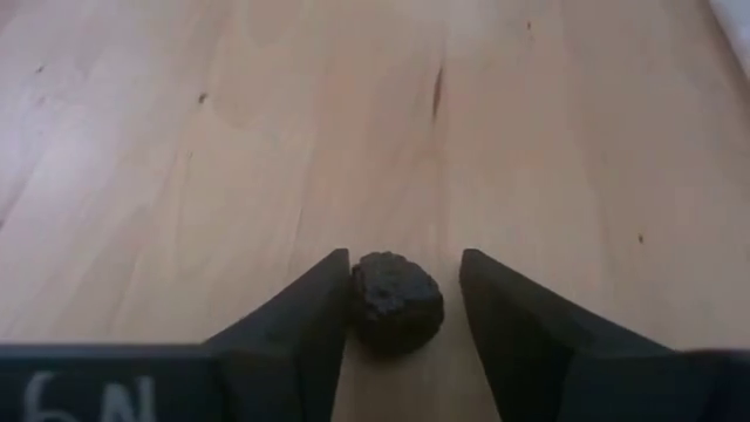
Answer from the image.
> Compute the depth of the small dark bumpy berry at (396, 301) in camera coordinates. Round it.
9 centimetres.
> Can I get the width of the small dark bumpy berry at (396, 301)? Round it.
2 centimetres.
